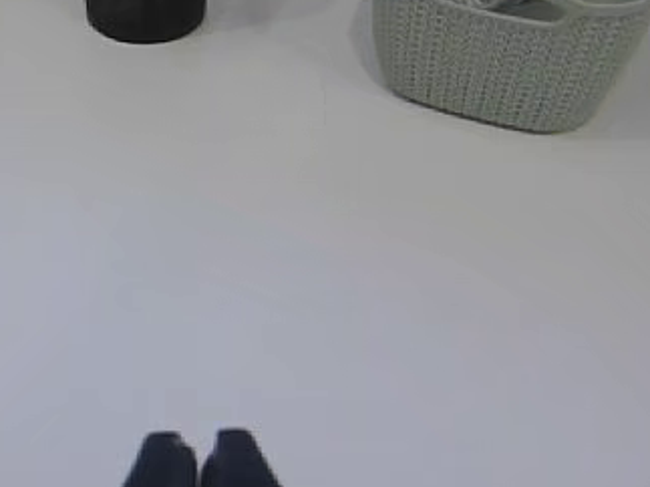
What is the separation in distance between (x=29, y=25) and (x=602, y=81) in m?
0.345

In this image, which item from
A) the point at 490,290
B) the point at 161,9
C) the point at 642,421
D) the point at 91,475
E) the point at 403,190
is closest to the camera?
the point at 91,475

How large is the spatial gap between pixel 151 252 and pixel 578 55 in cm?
24.1

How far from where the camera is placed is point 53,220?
49.2 cm

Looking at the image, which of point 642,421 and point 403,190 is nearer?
point 642,421

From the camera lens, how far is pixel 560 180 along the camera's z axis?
551 millimetres

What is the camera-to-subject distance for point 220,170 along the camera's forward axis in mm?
532

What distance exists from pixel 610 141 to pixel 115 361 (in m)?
0.309

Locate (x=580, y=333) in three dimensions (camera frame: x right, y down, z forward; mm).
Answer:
(115, 41, 471)

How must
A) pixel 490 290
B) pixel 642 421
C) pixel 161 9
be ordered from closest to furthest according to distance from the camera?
pixel 642 421 → pixel 490 290 → pixel 161 9

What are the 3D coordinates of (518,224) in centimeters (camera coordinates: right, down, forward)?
(9.7, -1.0, 52.1)

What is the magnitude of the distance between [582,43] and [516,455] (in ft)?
0.728

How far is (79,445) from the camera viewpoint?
400 mm

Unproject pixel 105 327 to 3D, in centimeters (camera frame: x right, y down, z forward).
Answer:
(-10.1, 3.9, 44.6)

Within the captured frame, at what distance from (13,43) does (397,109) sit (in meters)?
0.241

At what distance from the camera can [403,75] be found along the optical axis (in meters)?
0.582

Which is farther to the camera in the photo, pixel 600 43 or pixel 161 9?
pixel 161 9

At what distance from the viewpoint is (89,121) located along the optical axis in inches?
21.73

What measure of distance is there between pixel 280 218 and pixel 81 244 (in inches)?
4.04

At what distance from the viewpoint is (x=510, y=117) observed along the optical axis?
0.570 meters

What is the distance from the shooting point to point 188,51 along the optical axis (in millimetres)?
611

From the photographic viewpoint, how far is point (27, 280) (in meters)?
0.461

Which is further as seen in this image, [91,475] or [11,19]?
[11,19]
